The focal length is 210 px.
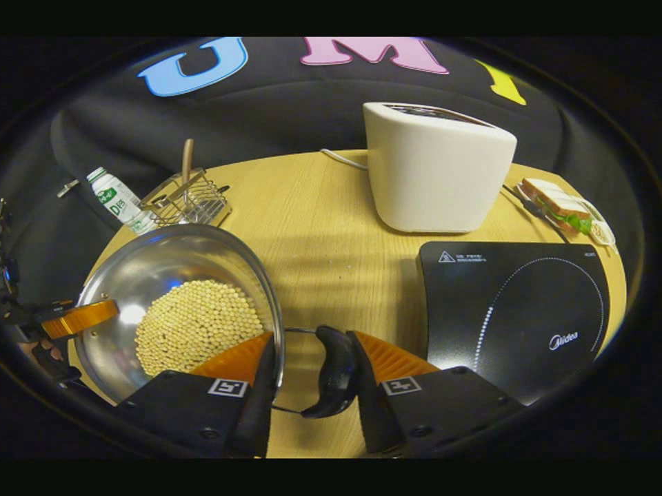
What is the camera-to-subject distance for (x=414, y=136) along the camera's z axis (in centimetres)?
13.7

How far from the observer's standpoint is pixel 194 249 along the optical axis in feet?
0.586

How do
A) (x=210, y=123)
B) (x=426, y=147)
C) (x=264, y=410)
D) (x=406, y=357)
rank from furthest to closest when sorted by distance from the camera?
(x=210, y=123), (x=426, y=147), (x=406, y=357), (x=264, y=410)

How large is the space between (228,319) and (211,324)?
0.021 meters

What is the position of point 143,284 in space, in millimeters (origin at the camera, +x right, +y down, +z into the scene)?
(-225, 44, 167)

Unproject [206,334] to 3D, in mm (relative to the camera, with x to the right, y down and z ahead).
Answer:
(-118, 92, 155)

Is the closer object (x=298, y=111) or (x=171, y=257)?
(x=171, y=257)

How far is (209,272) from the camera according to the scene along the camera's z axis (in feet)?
0.626

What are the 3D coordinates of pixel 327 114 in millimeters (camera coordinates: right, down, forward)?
(4, -364, 387)

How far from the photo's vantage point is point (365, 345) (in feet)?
0.365

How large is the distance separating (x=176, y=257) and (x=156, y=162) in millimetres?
645

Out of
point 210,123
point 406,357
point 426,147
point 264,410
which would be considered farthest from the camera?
point 210,123

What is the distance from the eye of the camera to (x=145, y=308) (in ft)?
0.542

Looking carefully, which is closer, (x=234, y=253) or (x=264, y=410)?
(x=264, y=410)

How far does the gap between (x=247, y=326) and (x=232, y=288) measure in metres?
0.049

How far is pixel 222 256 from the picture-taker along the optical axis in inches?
7.00

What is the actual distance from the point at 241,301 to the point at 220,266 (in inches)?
1.79

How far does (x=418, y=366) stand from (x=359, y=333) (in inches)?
2.19

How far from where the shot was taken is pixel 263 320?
164 millimetres

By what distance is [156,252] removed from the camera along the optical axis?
0.559 ft

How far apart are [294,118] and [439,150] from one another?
0.410 meters

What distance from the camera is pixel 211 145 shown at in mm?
445

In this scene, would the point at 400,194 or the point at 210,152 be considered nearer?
the point at 400,194
